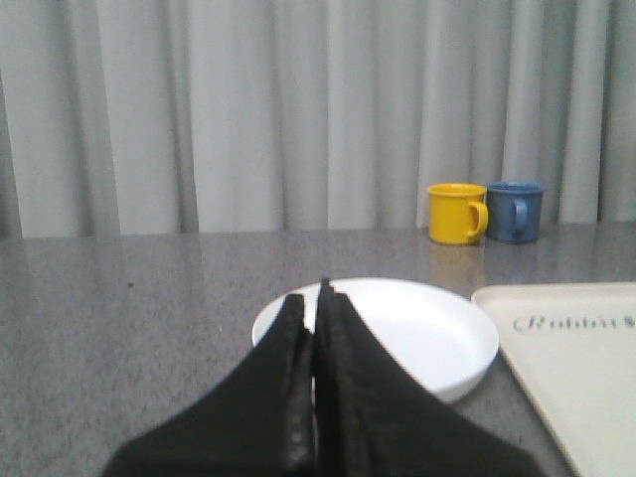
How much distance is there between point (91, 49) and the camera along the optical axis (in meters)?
0.689

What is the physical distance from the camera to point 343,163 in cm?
71.4

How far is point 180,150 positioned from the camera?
73.1 centimetres

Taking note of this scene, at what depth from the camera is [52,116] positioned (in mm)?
696

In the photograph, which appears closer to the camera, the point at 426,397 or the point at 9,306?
the point at 426,397

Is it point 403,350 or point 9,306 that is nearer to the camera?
point 403,350

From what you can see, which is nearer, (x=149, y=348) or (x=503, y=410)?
(x=503, y=410)

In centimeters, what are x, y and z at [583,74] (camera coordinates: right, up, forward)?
(36.5, 19.6, 67.7)

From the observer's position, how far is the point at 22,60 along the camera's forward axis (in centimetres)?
67.6

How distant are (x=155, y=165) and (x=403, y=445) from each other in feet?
2.334

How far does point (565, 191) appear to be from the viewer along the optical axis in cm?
72.4

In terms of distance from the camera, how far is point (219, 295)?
19.65 inches

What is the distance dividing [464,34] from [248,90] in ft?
1.010

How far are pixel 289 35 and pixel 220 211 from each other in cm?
27.3

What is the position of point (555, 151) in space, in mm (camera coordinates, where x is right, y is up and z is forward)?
(344, 94, 714)

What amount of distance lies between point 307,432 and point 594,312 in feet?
1.401

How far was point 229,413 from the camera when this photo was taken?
0.067 meters

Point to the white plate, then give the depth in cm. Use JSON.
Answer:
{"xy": [427, 333], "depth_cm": 40.1}
